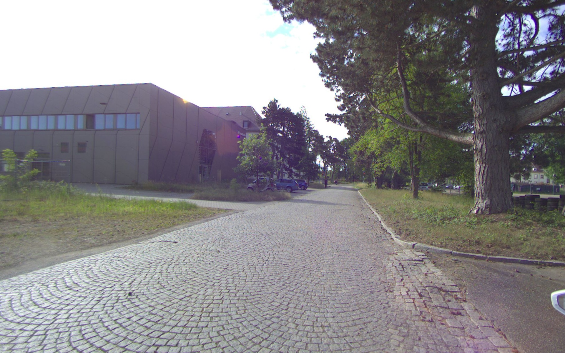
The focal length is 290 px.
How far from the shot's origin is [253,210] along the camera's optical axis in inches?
481

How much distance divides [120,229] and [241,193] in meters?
11.4

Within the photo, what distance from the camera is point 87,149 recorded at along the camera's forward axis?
30.4 metres

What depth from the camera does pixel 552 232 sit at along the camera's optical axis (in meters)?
6.81

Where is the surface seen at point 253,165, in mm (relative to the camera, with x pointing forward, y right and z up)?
(22717, -2421, 984)

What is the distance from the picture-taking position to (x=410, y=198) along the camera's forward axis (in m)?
17.2

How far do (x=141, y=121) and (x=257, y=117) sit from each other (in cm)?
3370

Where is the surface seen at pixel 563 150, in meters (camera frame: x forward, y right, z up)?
(12.45, 12.00, 1.17)

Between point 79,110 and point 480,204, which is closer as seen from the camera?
point 480,204

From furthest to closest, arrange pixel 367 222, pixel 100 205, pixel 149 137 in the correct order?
pixel 149 137 > pixel 100 205 > pixel 367 222

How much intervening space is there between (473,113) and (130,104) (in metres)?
30.0

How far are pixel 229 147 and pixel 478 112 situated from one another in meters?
42.8

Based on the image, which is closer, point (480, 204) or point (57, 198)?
point (480, 204)

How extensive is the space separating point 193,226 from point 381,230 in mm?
5378

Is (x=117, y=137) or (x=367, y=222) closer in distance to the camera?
(x=367, y=222)

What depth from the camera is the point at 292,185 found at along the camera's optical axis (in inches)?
1318

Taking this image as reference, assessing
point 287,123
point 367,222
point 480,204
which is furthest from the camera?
point 287,123

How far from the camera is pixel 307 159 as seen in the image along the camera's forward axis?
53900 mm

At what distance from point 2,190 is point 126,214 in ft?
30.6

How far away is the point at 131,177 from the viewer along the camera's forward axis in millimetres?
24794

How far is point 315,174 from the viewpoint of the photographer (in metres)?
54.9

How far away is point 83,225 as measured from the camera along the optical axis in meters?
7.89

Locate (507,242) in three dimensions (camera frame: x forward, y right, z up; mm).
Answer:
(6246, 4811, -1325)
